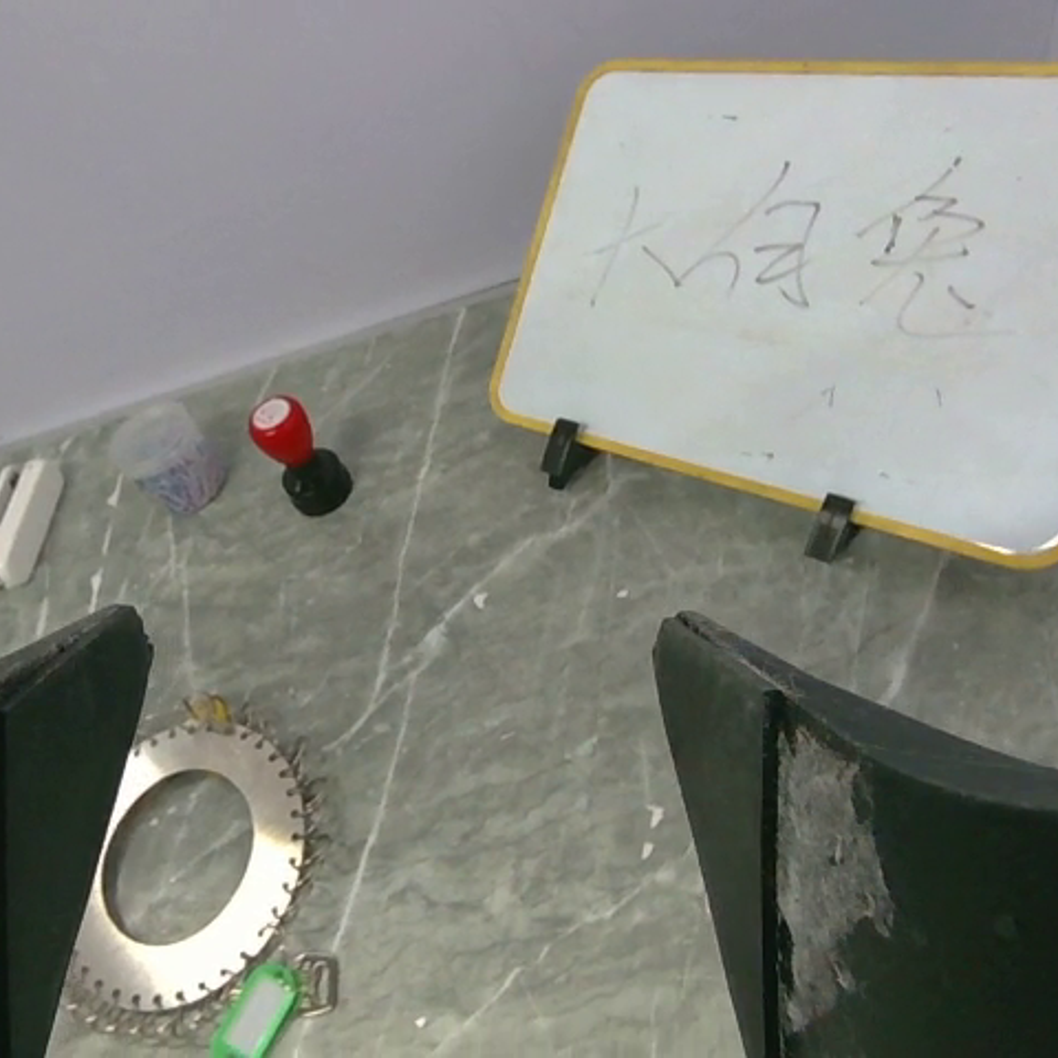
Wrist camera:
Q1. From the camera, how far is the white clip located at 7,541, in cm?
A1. 59.4

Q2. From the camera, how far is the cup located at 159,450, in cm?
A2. 56.4

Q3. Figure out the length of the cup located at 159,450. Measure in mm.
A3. 75

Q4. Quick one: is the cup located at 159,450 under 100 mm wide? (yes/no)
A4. yes

